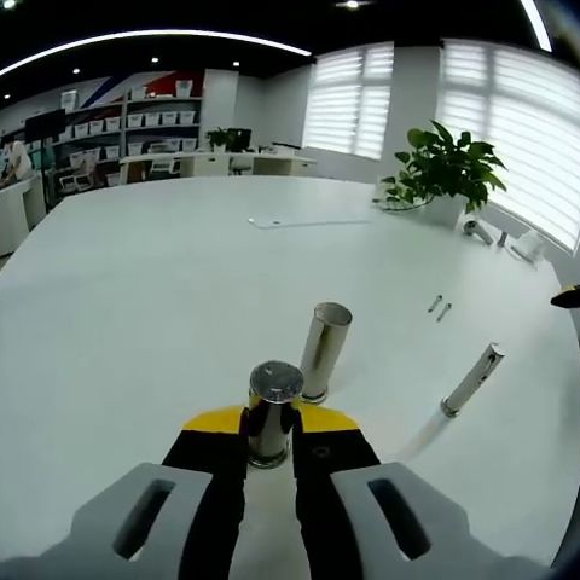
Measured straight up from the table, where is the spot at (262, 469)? Approximately 0 millimeters
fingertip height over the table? Approximately 25 millimeters
